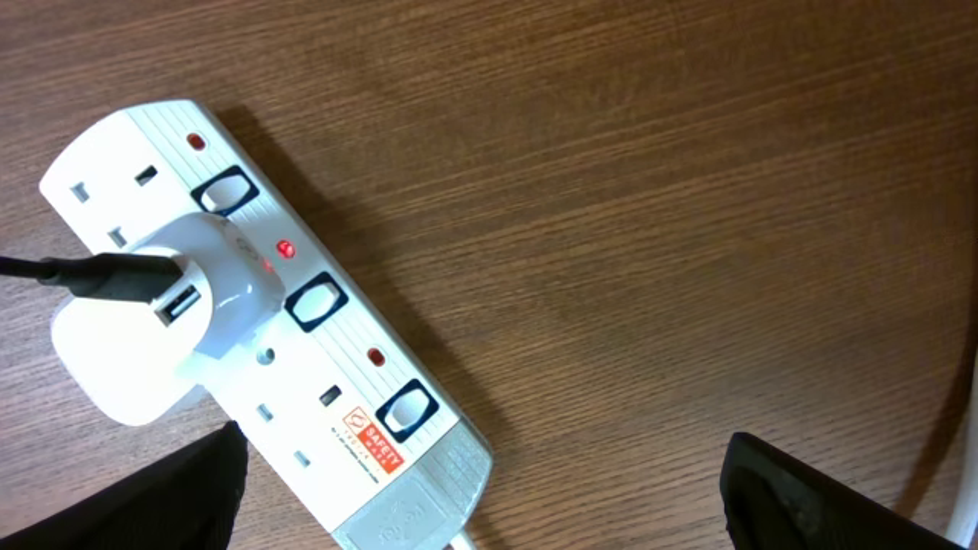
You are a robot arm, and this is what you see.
**Question:** Verify: TCP axis passes within 5 centimeters of the socket seen at (330,367).
**Answer:** No

**Question:** How far does the TCP still need to travel forward to reach the level of the socket seen at (330,367)?
**Answer:** Around 8.2 centimeters

